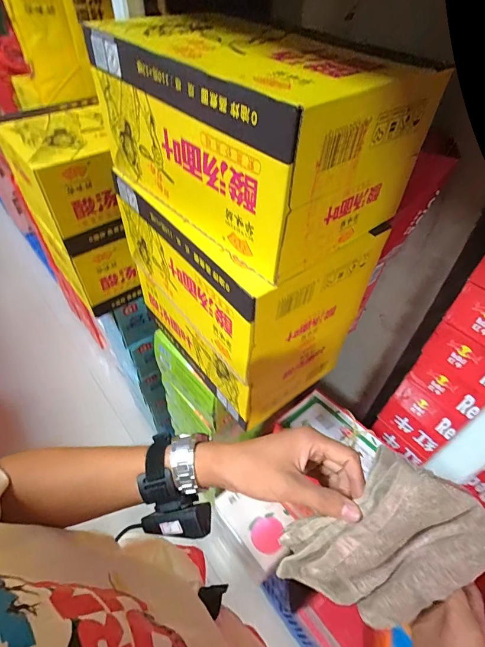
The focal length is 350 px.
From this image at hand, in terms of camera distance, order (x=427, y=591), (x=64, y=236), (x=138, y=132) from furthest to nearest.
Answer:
(x=64, y=236), (x=138, y=132), (x=427, y=591)

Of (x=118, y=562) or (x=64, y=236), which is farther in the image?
(x=64, y=236)

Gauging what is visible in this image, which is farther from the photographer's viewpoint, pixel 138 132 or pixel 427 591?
pixel 138 132

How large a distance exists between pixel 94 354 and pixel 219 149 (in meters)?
2.112

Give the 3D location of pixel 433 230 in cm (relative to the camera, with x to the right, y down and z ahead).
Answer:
(36.3, -17.7, 67.0)

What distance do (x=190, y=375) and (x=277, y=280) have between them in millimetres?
494

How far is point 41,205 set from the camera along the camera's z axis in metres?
0.692

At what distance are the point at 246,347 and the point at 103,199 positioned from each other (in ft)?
1.494

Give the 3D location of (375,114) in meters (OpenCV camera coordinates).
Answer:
(0.136, -0.214, 0.362)

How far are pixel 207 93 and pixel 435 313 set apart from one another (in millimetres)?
671

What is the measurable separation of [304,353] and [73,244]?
1.757ft

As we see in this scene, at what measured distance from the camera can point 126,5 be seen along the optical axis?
597 millimetres

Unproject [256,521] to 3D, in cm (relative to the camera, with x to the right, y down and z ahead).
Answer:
(4.6, 62.2, 111.2)

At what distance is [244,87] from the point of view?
32.0 cm

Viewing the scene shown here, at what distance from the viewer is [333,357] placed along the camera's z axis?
0.771 meters

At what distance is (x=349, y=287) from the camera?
57.6 centimetres

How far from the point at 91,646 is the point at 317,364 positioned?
586 millimetres

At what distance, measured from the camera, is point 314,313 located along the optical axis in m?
0.558

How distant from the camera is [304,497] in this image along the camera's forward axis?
0.310m

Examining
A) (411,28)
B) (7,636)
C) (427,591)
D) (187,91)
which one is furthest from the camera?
(411,28)

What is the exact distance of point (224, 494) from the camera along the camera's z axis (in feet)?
3.779

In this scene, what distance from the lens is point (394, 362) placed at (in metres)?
0.963

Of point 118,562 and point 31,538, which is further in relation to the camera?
point 118,562
